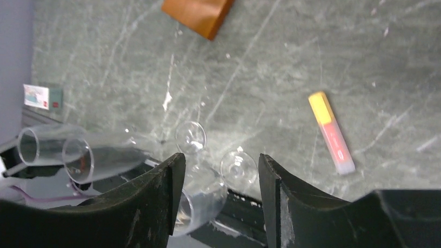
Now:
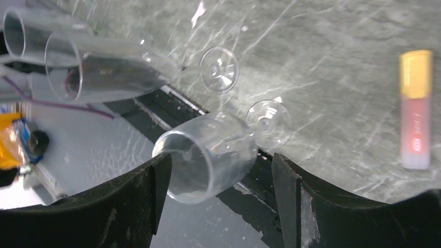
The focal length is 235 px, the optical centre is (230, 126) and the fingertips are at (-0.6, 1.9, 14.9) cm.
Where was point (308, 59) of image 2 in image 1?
[252, 115]
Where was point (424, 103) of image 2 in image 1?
[333, 125]
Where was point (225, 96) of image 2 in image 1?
[200, 157]
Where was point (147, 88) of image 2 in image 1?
[135, 162]
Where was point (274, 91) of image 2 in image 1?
[235, 143]
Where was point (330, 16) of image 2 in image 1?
[257, 83]
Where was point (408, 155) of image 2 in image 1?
[339, 164]
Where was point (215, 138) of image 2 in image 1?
[193, 185]
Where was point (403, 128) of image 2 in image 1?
[328, 145]
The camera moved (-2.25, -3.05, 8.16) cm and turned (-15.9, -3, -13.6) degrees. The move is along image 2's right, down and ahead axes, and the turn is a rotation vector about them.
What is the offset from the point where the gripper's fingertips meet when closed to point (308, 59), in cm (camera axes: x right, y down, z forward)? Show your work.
In image 1: (252, 115)
Lens distortion: small
With the camera's turn undone = (252, 115) rotated by (15.9, 3, 13.6) degrees = (276, 55)
Disparity in x = 276 - 308 = -32 px
Pixels from centre = 276 - 230 = 46 px
Depth = (focal length * move right - pixels from centre * move ahead) / disparity = (235 * (-2.25) - 46 * 8.16) / (-32) = (-528.75 - 375.36) / (-32) = -904.11 / (-32) = 28.3 cm
Right of the camera = (x - centre x) * depth / focal length = (308 - 230) * 28.3 / 235 = 9.4 cm
Down from the camera = (y - centre y) * depth / focal length = (59 - 126) * 28.3 / 235 = -8.1 cm
From the fingertips = (right, down, depth) - fingertips = (9.4, -8.1, 28.3) - (-0.6, 1.9, 14.9) = (10.0, -10.0, 13.4) cm
If I closed now, would that point be between the fingertips? no
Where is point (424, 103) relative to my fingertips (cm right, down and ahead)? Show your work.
In image 1: (333, 125)
Lens distortion: small
With the camera's turn undone = (333, 125) rotated by (15.9, 3, 13.6) degrees = (356, 85)
Disparity in x = 356 - 424 = -68 px
Pixels from centre = 356 - 230 = 126 px
Depth = (focal length * move right - pixels from centre * move ahead) / disparity = (235 * (-2.25) - 126 * 8.16) / (-68) = (-528.75 - 1028.16) / (-68) = -1556.91 / (-68) = 22.9 cm
Right of the camera ~ 19.2 cm
Down from the camera ~ -2.3 cm
From the fingertips = (right, down, depth) - fingertips = (19.2, -2.3, 22.9) - (-0.6, 1.9, 14.9) = (19.8, -4.2, 8.0) cm
If I closed now, would that point be between the fingertips? no
